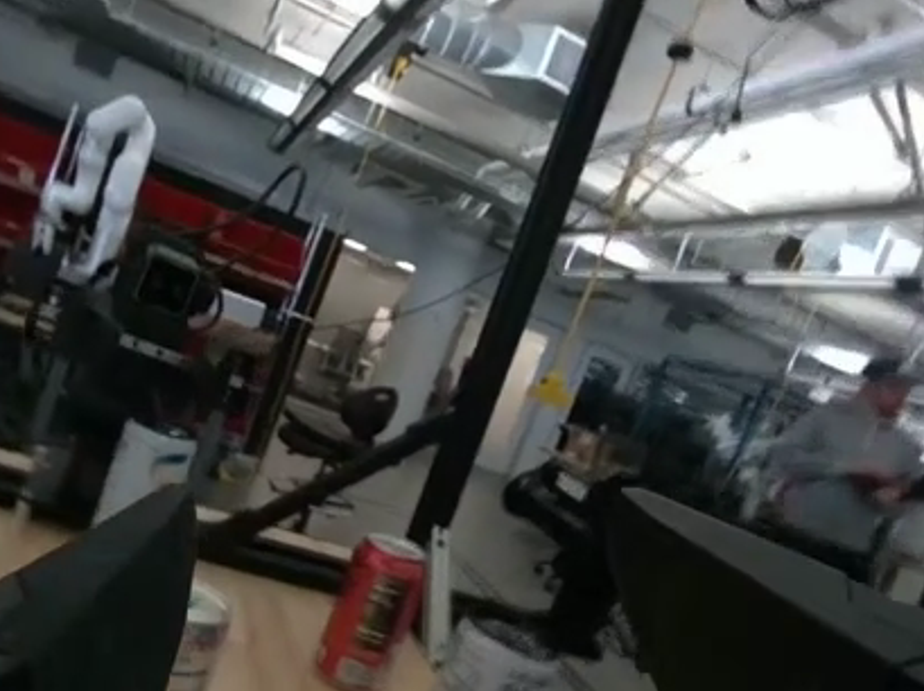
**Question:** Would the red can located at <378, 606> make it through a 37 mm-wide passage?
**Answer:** no

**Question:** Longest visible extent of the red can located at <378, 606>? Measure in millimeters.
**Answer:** about 133 mm

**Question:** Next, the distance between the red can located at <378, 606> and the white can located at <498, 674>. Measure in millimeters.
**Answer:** about 224 mm

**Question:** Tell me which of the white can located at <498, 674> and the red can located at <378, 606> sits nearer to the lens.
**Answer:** the white can

